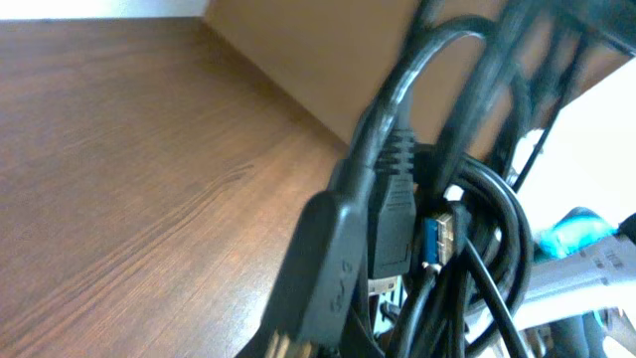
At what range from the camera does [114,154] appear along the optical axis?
0.454m

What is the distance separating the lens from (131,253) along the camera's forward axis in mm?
381

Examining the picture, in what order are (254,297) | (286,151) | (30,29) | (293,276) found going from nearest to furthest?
(293,276) < (254,297) < (30,29) < (286,151)

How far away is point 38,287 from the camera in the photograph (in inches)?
12.14

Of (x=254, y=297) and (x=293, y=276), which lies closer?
(x=293, y=276)

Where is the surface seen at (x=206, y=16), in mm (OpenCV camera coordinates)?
(-324, -470, 922)

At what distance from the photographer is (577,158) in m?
2.142

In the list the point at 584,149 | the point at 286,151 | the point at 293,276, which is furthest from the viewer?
the point at 584,149

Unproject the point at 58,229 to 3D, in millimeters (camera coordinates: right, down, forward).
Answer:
(-286, 54, 351)

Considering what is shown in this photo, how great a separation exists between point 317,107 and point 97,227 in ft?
2.190

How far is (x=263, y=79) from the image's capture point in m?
0.901

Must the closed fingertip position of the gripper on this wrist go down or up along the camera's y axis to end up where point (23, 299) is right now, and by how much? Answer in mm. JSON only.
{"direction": "down", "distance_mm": 78}

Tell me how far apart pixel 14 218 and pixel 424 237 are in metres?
0.417

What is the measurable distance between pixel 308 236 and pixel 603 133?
8.746 feet

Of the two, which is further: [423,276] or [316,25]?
[316,25]

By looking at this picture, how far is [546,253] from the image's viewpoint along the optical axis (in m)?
2.086

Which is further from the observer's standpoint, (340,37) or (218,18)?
(218,18)

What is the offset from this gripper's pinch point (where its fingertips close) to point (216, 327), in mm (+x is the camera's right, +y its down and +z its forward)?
(-122, 144, 289)

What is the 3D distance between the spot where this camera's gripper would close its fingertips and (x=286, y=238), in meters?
0.466

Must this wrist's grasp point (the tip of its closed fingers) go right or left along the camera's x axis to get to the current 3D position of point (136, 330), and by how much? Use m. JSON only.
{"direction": "left", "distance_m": 0.189}

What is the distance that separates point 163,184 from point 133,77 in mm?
247

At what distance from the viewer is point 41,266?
0.321m

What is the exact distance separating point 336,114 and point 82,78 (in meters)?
0.595

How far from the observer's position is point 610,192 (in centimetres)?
217.2

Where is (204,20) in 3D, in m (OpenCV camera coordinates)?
(-0.326, -0.454, 0.913)

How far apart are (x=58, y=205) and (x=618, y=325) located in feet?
9.551

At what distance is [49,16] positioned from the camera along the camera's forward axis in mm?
546
